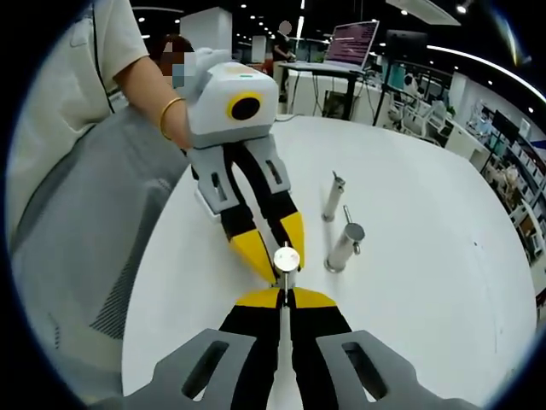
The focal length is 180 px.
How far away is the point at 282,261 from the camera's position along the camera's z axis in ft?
0.406

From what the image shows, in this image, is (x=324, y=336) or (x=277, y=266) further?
(x=277, y=266)

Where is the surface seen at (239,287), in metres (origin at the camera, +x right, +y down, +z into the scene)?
(-0.044, 0.080, 0.168)

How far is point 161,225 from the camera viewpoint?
211 millimetres

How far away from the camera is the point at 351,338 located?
0.050 meters

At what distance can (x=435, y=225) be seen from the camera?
234 mm

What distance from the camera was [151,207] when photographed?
237mm

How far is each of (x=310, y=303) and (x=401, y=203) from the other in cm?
27.0

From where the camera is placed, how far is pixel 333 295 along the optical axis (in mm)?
166

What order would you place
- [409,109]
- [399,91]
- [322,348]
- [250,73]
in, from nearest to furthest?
[322,348] → [250,73] → [399,91] → [409,109]

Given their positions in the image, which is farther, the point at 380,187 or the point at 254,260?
the point at 380,187

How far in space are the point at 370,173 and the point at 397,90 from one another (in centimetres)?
164.0

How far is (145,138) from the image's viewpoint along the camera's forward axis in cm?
22.4

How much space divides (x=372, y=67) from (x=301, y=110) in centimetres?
380.4

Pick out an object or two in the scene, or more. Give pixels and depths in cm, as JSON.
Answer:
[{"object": "thin cotter pin", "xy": [285, 278], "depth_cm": 12.2}]

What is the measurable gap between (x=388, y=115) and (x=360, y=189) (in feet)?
7.829

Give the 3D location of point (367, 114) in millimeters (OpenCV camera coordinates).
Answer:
(972, -1080, 1691)

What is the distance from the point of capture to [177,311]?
0.141 m
